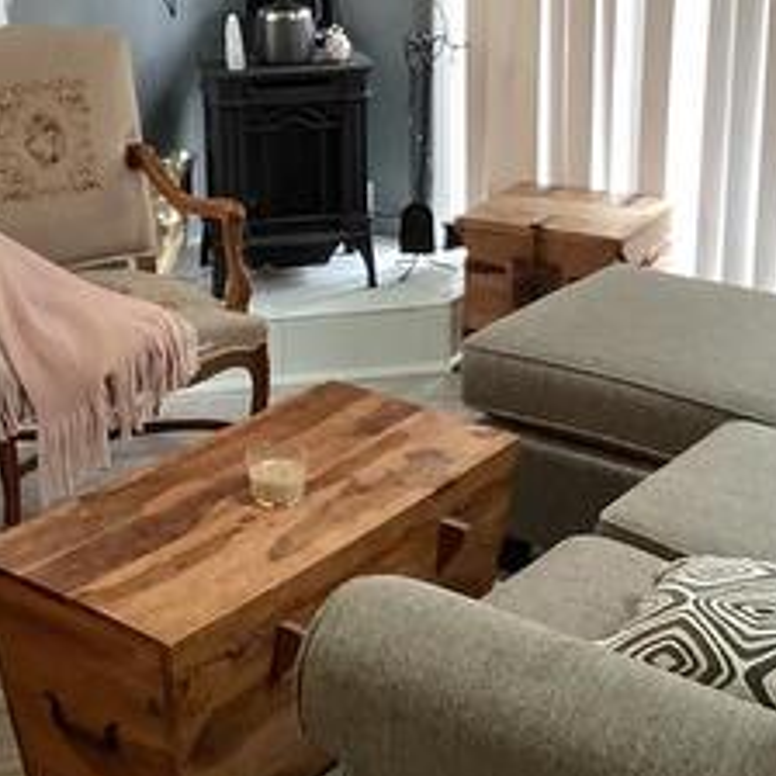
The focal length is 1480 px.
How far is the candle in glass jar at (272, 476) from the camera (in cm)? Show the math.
Endpoints: (246, 477), (306, 477)
True size ≈ 9.6 cm
Size in pixels = 306 − 246 = 60 px
Distance = focal length × true size / size in pixels = 1480 × 9.6 / 60 = 236.8 cm
